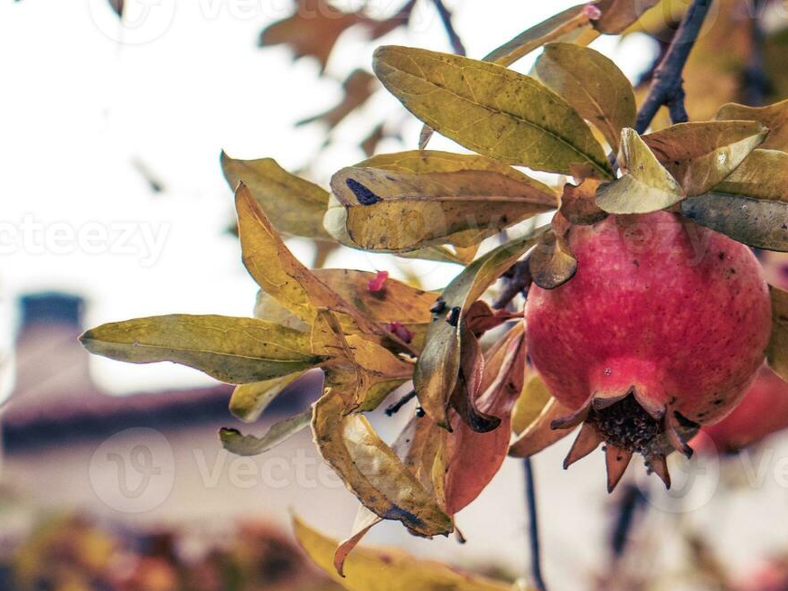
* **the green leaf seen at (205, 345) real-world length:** 6.9 cm
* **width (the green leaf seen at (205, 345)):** 1.7 cm
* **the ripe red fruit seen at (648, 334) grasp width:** 7.4 cm
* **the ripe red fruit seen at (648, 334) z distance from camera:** 54.8 cm
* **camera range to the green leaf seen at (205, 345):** 51.7 cm
